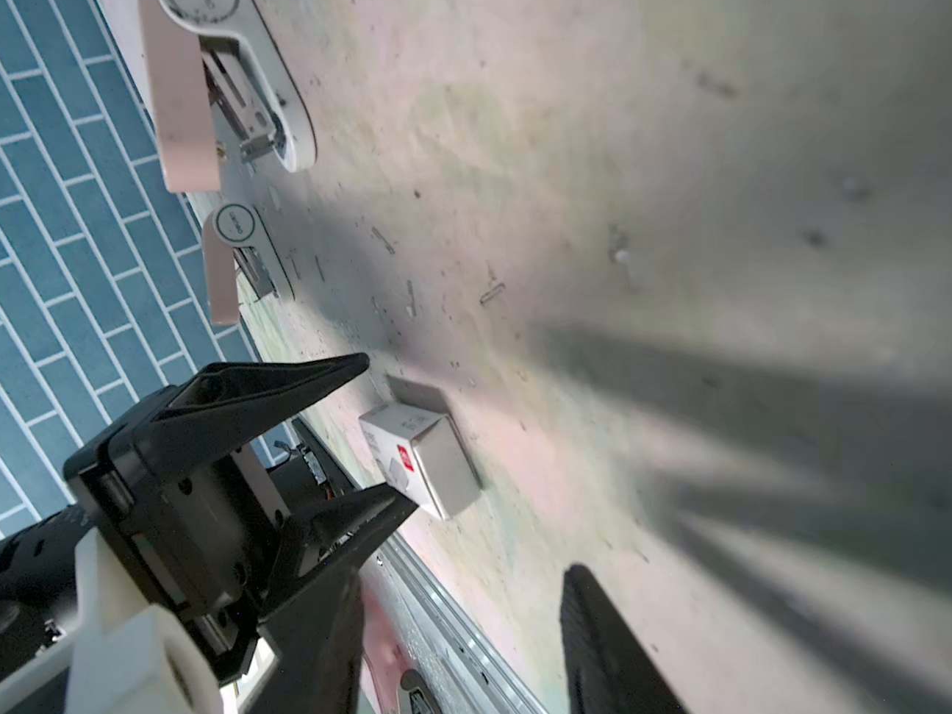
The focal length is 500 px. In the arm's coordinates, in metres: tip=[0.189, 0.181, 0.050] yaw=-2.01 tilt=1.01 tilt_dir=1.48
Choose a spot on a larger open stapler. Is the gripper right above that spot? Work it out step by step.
Larger open stapler: at (256, 40)
Where the gripper would land: (589, 484)
Offset right in the image ≈ -0.148 m
Offset up in the image ≈ 0.050 m
Image right, in the arm's axes = (cos(yaw), sin(yaw)) = (cos(-2.01), sin(-2.01)) = (-0.425, -0.905)
Image up, in the arm's axes = (-sin(yaw), cos(yaw)) = (0.905, -0.425)
Move = offset right × image right + offset up × image up = -0.148 × (-0.425, -0.905) + 0.050 × (0.905, -0.425) = (0.108, 0.113) m
Target = tip + move = (0.189, 0.181) + (0.108, 0.113) = (0.297, 0.294) m
Distance to move = √(0.108² + 0.113²) = 0.156 m
Lined up (within 0.02 m)? 0.156 ≥ 0.02, so no
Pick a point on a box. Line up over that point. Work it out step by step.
Box: at (425, 466)
Where the gripper would land: (589, 484)
Offset right in the image ≈ -0.045 m
Offset up in the image ≈ -0.045 m (measured parallel to the ground, though from here the point appears above the landing spot)
Image right, in the arm's axes = (cos(yaw), sin(yaw)) = (cos(-2.01), sin(-2.01)) = (-0.425, -0.905)
Image up, in the arm's axes = (-sin(yaw), cos(yaw)) = (0.905, -0.425)
Move = offset right × image right + offset up × image up = -0.045 × (-0.425, -0.905) + (-0.045) × (0.905, -0.425) = (-0.022, 0.060) m
Target = tip + move = (0.189, 0.181) + (-0.022, 0.060) = (0.167, 0.241) m
Distance to move = √((-0.022)² + 0.060²) = 0.064 m
Lined up before the move (within 0.02 m)? 0.064 ≥ 0.02, so no
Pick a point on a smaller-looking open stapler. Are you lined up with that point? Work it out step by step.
Smaller-looking open stapler: at (237, 231)
Where the gripper would land: (589, 484)
Offset right in the image ≈ -0.244 m
Offset up in the image ≈ -0.071 m (measured parallel to the ground, though from here the point appears above the landing spot)
Image right, in the arm's axes = (cos(yaw), sin(yaw)) = (cos(-2.01), sin(-2.01)) = (-0.425, -0.905)
Image up, in the arm's axes = (-sin(yaw), cos(yaw)) = (0.905, -0.425)
Move = offset right × image right + offset up × image up = -0.244 × (-0.425, -0.905) + (-0.071) × (0.905, -0.425) = (0.039, 0.251) m
Target = tip + move = (0.189, 0.181) + (0.039, 0.251) = (0.228, 0.432) m
Distance to move = √(0.039² + 0.251²) = 0.254 m
Lined up (within 0.02 m)? 0.254 ≥ 0.02, so no
